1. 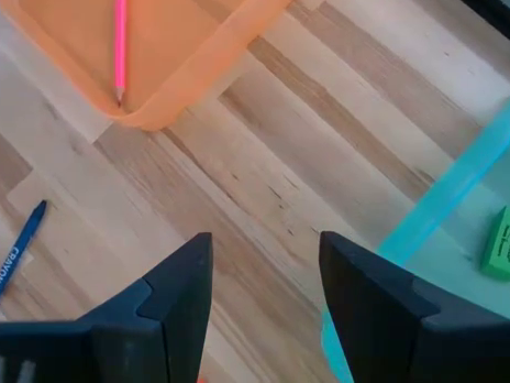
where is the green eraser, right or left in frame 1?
right
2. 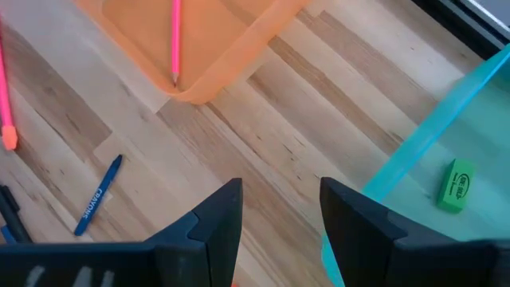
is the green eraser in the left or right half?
right
